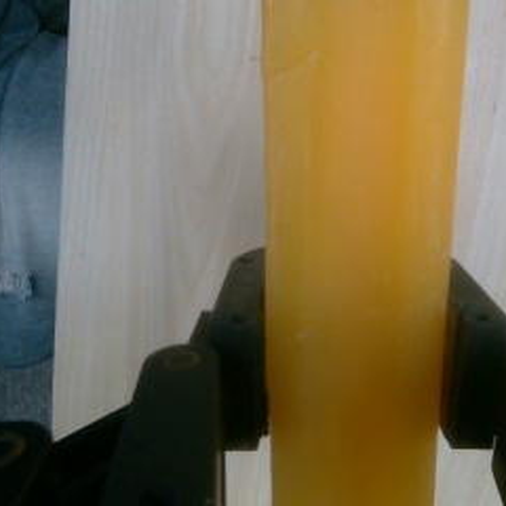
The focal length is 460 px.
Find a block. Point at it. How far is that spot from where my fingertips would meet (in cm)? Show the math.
Where the fingertips would meet: pixel (334, 279), depth ≈ 11.2 cm
Block: pixel (359, 254), depth ≈ 6.7 cm
Forward = object depth - fingertip depth = 6.7 - 11.2 = -4.5 cm
Right of the fingertips ≈ 0.0 cm
Down from the fingertips ≈ -0.6 cm
Distance = √(forward² + right² + down²) = √((-4.5)² + 0.0² + (-0.6)²) = 4.5 cm
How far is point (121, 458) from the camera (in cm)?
5.0
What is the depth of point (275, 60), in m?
0.07
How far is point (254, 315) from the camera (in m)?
0.07
